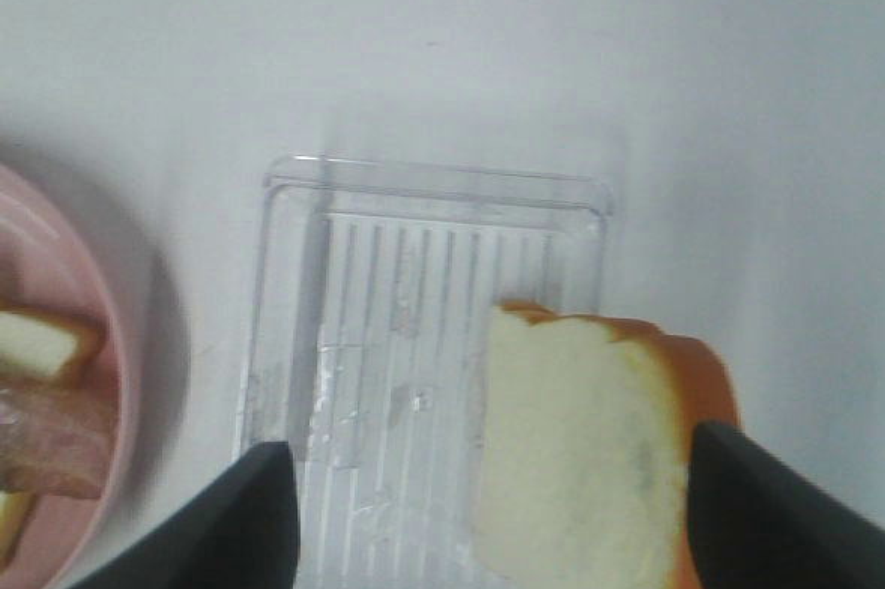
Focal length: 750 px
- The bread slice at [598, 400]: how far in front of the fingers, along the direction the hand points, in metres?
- Approximately 0.111 metres
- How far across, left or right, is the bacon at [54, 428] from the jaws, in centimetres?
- 16.4 centimetres to the left
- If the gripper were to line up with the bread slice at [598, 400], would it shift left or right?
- Right
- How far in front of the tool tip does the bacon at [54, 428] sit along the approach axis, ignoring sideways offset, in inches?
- Approximately 6.3 inches
